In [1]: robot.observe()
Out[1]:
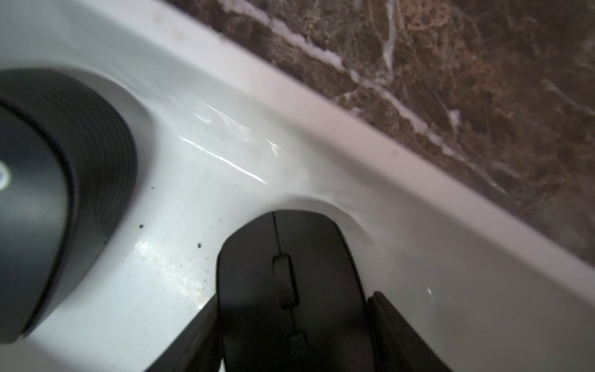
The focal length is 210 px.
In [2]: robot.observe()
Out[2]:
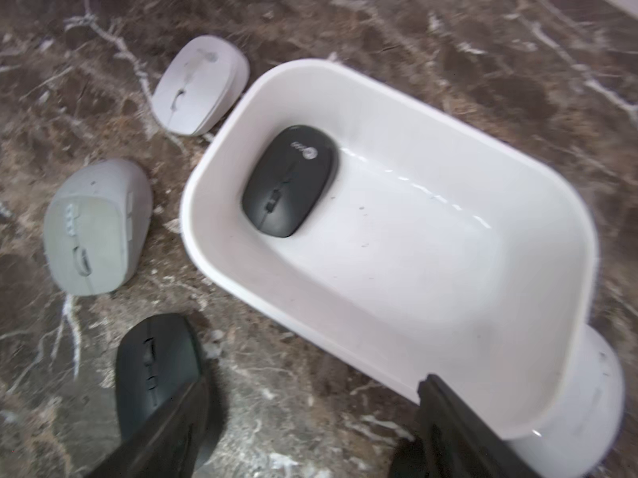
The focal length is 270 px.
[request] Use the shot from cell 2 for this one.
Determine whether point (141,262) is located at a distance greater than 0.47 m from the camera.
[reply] nope
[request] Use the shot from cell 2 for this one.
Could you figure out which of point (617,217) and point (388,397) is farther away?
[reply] point (617,217)
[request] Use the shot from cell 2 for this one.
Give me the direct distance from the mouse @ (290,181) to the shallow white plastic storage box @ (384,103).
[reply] 0.087 m
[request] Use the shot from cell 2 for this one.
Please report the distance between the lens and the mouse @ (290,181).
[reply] 0.210 m
